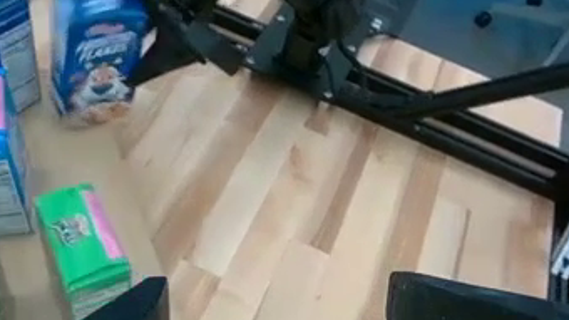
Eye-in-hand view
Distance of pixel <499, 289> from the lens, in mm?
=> Pixel <499, 289> is at a depth of 629 mm.
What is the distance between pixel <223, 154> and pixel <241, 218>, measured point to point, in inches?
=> Between pixel <223, 154> and pixel <241, 218>, the distance is 3.6 in.
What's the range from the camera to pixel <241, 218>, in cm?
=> Pixel <241, 218> is at a depth of 59.3 cm.
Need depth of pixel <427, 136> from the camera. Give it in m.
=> In this image, the depth of pixel <427, 136> is roughly 0.747 m.
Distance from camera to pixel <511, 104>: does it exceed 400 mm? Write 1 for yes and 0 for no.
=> 1
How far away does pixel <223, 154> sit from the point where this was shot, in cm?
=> Measured from the camera, pixel <223, 154> is 64.4 cm away.
